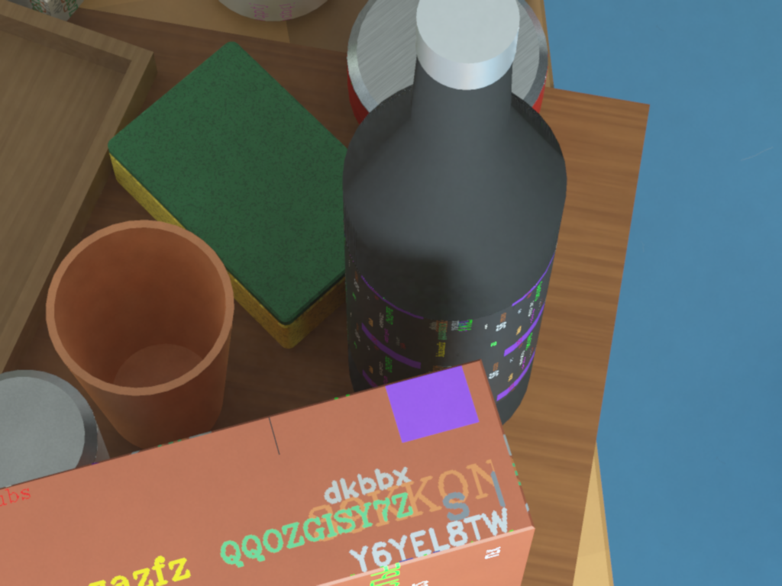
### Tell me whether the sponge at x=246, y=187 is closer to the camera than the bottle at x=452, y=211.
no

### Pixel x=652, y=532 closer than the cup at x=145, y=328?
no

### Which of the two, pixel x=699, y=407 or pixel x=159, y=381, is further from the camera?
pixel x=699, y=407

